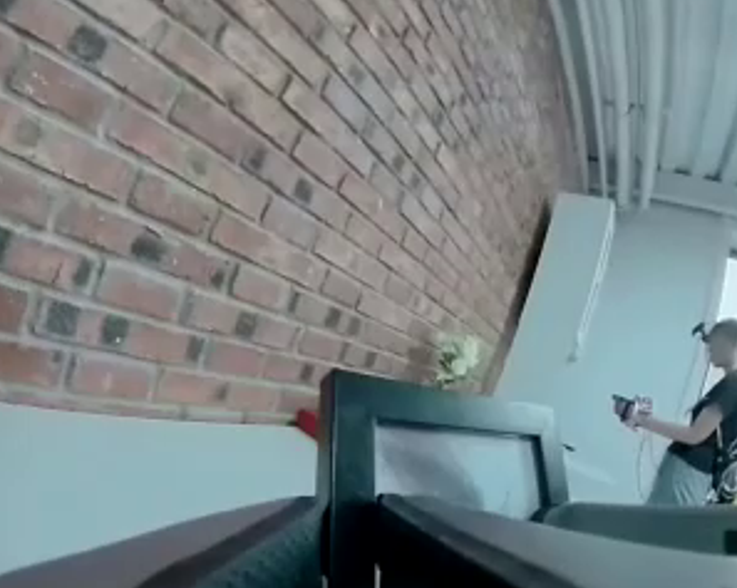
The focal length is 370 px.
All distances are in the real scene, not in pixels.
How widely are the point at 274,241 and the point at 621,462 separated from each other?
2.629m

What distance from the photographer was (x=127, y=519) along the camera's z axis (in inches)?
9.59

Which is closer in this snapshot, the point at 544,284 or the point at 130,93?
the point at 130,93

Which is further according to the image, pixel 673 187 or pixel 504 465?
pixel 673 187

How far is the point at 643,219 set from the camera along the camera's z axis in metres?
2.410

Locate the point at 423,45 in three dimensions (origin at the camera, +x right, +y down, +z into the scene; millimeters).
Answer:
(118, -526, 719)

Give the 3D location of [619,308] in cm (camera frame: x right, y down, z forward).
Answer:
(173.4, 7.9, 233.4)

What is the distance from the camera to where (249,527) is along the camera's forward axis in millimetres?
83

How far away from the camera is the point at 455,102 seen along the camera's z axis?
34.25 inches

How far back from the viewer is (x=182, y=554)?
66 millimetres

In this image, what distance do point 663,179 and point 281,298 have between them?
9.900 feet

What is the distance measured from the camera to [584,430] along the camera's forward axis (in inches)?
87.11

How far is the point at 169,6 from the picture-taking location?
0.348 m

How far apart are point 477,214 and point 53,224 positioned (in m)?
1.039

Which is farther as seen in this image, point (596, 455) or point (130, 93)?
point (596, 455)

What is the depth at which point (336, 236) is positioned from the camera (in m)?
0.663

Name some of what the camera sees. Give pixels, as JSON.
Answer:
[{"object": "person", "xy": [720, 420]}]

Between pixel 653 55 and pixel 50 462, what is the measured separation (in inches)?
84.43
